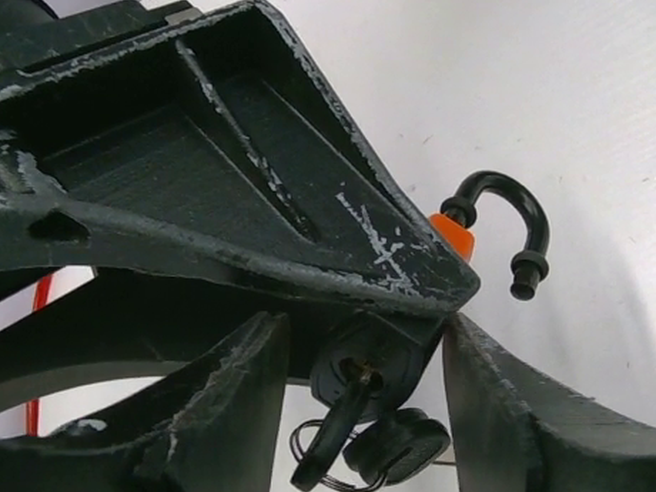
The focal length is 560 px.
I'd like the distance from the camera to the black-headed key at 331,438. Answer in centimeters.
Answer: Somewhere near 11.4 cm.
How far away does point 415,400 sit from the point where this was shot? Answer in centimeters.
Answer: About 28.9 cm from the camera.
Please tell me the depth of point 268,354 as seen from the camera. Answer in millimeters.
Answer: 125 mm from the camera.
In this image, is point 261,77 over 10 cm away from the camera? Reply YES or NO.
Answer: YES
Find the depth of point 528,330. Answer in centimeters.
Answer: I'd say 25.4 cm.
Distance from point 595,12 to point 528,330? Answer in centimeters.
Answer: My estimate is 15.7 cm.
